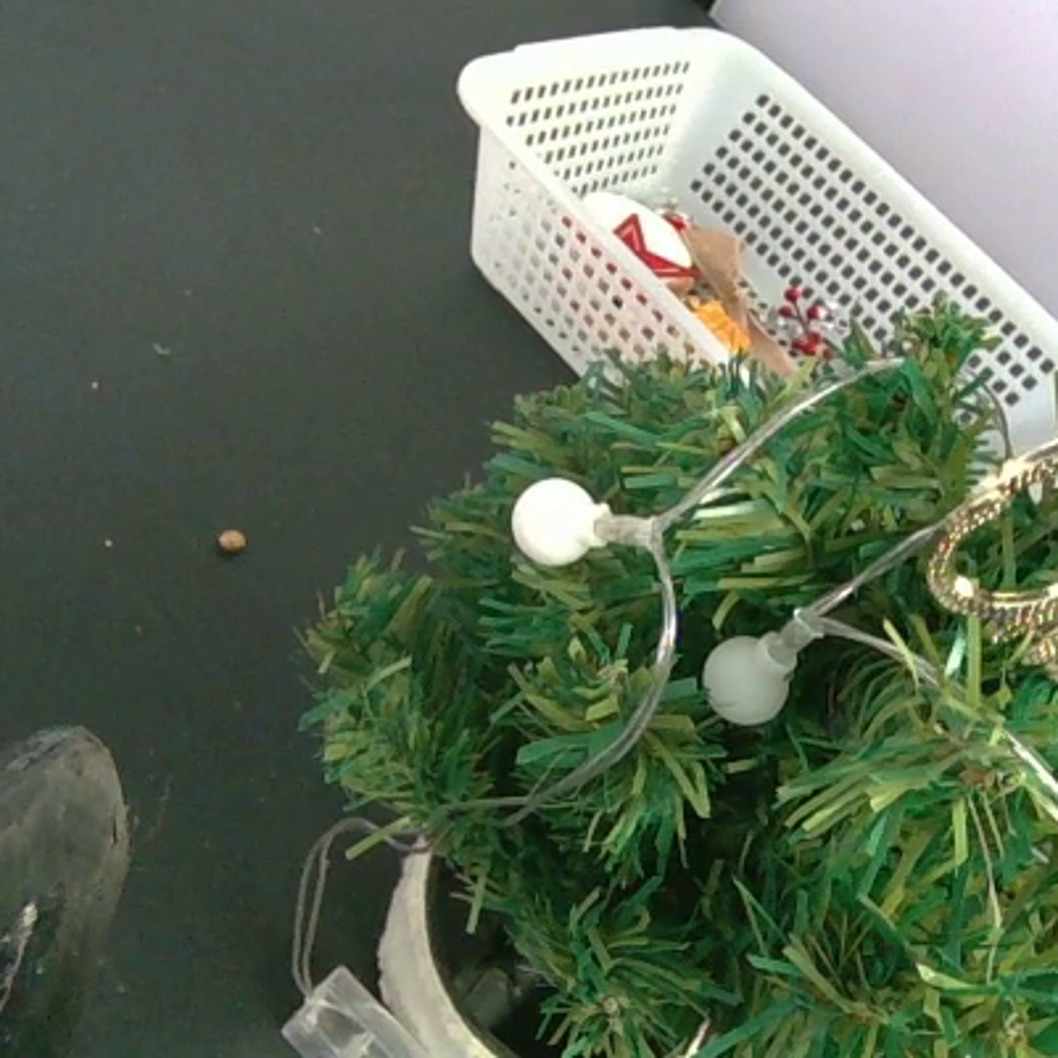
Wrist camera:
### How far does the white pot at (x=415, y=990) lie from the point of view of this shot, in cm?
28.7

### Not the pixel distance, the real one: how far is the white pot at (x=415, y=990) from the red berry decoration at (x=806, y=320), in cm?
46.0

